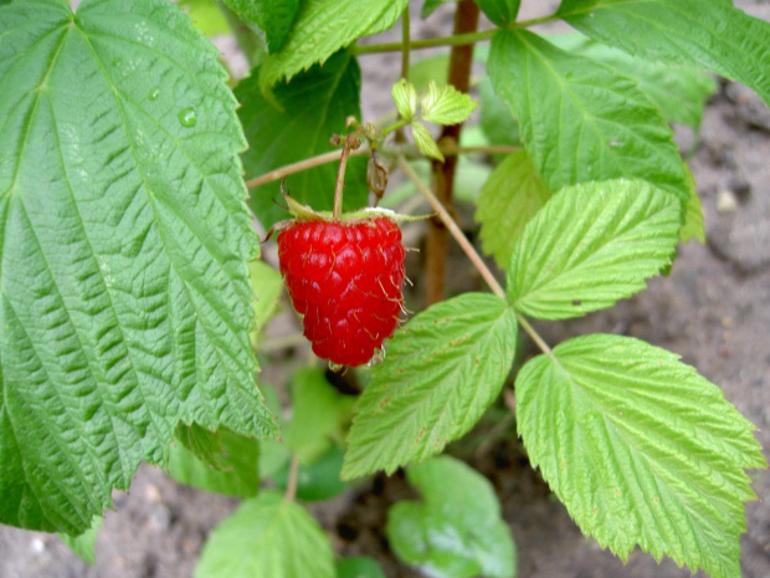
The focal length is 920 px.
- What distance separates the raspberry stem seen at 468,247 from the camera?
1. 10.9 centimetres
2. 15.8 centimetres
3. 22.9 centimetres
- 2
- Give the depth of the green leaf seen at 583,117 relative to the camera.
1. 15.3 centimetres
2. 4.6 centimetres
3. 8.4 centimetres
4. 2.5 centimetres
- 1
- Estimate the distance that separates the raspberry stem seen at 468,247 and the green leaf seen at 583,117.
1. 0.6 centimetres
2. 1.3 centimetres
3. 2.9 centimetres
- 3
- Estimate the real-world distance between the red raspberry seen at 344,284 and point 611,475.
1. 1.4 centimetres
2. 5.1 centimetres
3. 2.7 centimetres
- 2
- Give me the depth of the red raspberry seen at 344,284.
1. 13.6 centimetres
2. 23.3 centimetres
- 1
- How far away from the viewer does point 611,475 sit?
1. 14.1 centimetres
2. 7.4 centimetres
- 1
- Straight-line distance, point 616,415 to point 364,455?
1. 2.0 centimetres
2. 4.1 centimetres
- 2
